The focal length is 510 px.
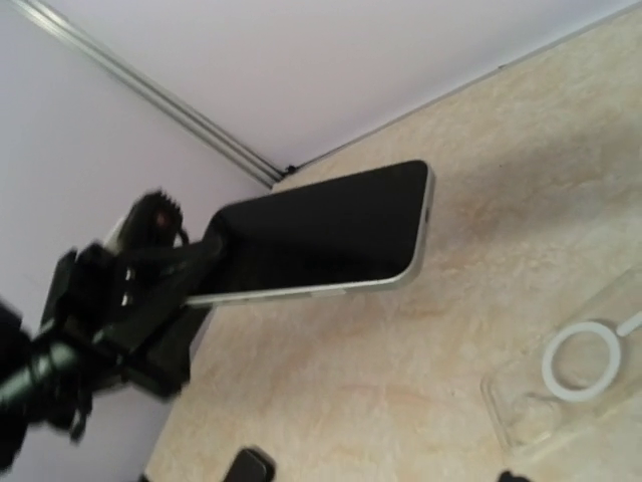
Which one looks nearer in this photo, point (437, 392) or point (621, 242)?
point (621, 242)

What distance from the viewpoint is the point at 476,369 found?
0.391 meters

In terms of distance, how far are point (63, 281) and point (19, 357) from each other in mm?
73

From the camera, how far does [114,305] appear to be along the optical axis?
0.902ft

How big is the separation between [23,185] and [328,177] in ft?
1.650

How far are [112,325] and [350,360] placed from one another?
0.307m

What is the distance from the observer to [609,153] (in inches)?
15.58

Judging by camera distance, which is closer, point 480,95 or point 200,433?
point 480,95

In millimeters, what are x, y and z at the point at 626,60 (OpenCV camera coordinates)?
(297, -173, 430)

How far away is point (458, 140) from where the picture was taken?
1.925 ft

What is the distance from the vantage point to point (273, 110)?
0.885m

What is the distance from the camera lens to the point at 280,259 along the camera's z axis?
249 mm

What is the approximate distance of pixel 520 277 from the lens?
406 millimetres

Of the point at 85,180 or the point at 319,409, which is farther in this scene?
the point at 85,180

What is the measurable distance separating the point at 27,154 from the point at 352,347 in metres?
0.632

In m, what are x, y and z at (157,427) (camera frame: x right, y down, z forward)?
(-0.269, 0.315, 0.821)

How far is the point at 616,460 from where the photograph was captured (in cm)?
26.7

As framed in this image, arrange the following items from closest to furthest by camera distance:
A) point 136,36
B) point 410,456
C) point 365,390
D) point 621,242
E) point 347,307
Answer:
point 621,242 → point 410,456 → point 365,390 → point 347,307 → point 136,36

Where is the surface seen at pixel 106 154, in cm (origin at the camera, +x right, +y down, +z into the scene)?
(-37.3, -15.5, 86.7)

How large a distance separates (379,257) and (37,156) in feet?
2.548

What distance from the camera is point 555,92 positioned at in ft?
1.613

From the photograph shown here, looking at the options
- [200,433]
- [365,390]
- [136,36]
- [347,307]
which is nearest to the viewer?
[365,390]

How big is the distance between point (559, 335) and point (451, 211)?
209 millimetres
